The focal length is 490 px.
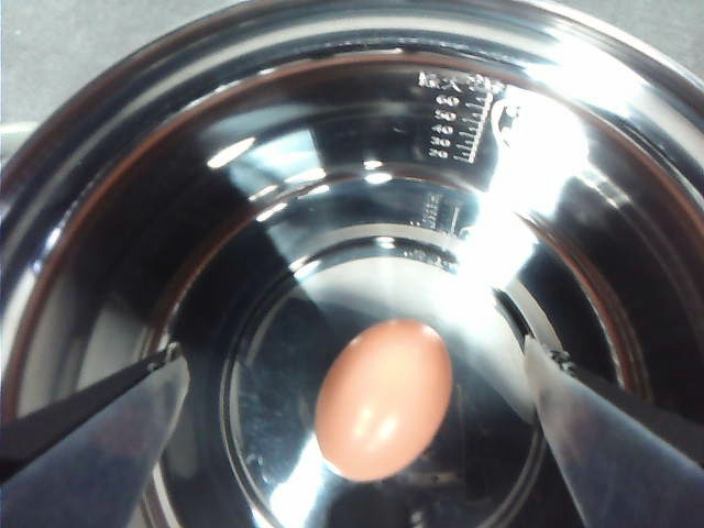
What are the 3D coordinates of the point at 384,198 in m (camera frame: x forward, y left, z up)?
(0.221, -0.011, 0.029)

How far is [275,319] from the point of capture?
0.738 ft

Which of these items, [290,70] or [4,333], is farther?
[290,70]

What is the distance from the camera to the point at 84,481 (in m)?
0.088

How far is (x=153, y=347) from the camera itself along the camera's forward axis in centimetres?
19.3

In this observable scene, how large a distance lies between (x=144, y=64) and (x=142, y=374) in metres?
0.098

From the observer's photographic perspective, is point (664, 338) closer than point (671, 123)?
No

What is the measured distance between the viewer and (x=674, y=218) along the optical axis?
151 mm

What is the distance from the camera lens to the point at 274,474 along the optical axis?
0.210 meters

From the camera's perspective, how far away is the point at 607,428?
0.099 metres

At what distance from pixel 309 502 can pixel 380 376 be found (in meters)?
0.079

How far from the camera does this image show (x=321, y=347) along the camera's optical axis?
0.730 feet

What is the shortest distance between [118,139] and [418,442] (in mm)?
138

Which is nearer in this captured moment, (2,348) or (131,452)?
(131,452)

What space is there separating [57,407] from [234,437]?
12.9 centimetres

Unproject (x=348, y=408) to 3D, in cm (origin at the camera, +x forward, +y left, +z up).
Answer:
(16.5, 0.4, -4.9)

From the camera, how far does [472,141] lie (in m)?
0.190

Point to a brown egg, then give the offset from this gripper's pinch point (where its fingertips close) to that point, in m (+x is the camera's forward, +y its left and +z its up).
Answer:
[384, 398], offset (0.028, -0.008, -0.019)
